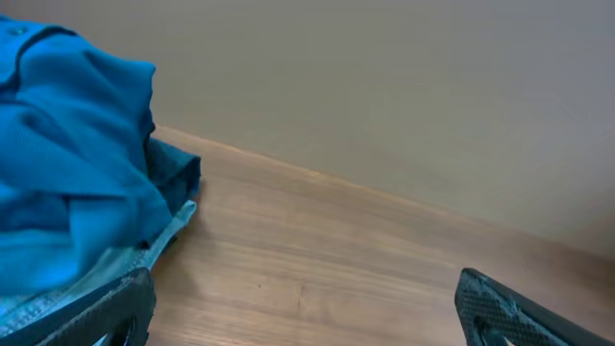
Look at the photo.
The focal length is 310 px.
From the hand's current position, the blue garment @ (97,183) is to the left.
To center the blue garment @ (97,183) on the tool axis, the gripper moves 14.9cm left and 3.0cm down.
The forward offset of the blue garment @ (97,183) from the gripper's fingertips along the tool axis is 12.3cm.
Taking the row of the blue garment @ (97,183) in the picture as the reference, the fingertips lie below it.
